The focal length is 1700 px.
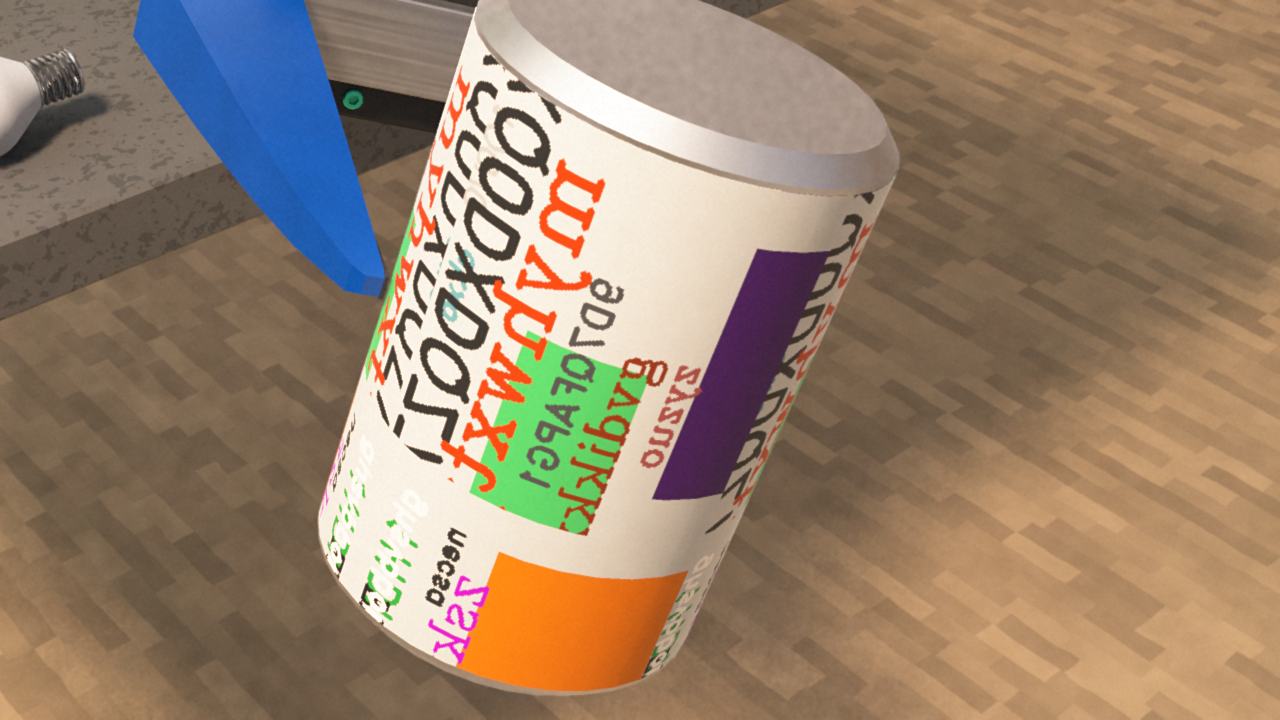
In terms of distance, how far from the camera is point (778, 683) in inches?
58.51

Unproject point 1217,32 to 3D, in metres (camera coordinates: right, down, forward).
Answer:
(0.851, -0.483, 2.508)

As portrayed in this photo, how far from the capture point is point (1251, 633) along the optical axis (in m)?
1.54

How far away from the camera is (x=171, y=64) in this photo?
352mm

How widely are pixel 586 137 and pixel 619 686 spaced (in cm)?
10.6

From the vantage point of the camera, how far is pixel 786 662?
150.6cm

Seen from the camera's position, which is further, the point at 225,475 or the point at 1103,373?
the point at 1103,373

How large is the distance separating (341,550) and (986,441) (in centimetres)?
150.8

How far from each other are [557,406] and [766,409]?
0.121 feet

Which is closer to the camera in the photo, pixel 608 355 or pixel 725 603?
pixel 608 355

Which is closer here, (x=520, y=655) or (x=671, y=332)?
(x=671, y=332)

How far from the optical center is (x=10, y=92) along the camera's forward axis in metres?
0.57

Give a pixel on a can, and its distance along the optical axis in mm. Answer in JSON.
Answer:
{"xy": [595, 334], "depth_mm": 262}

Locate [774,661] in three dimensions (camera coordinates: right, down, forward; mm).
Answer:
(119, 267, 1507)

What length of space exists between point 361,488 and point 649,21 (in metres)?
0.09

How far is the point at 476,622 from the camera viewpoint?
0.29 meters

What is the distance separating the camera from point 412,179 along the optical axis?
216.3cm

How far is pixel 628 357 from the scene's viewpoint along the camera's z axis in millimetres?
263
